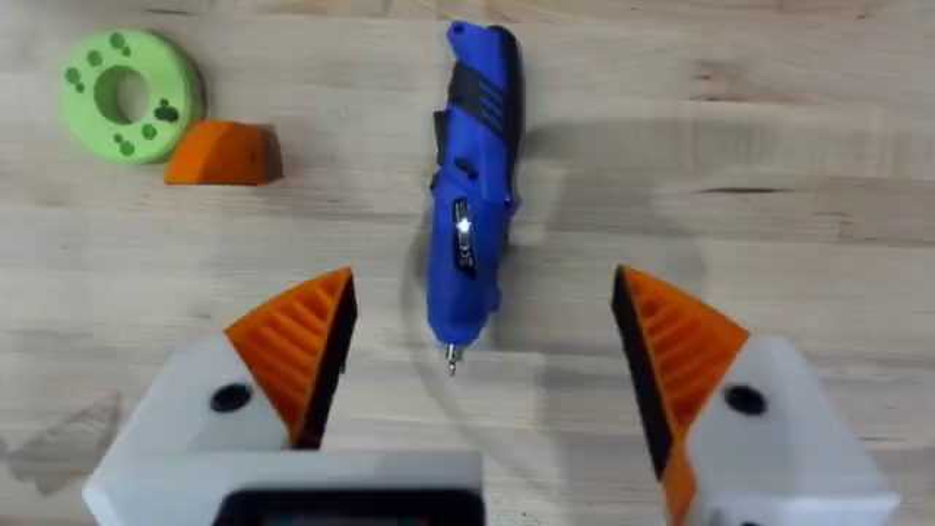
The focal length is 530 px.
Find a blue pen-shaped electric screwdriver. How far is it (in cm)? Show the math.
Location: (478, 123)
Opposite edges: (432, 197), (517, 201)
Span in pixels = √((517 − 432)² + (201 − 197)²) = 85 px
Real span ≈ 5.4 cm
Depth = focal length × real span / span in pixels = 530 × 5.4 / 85 = 33.7 cm
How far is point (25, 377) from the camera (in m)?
0.400
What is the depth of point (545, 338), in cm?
38.1
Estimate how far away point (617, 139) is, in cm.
36.1
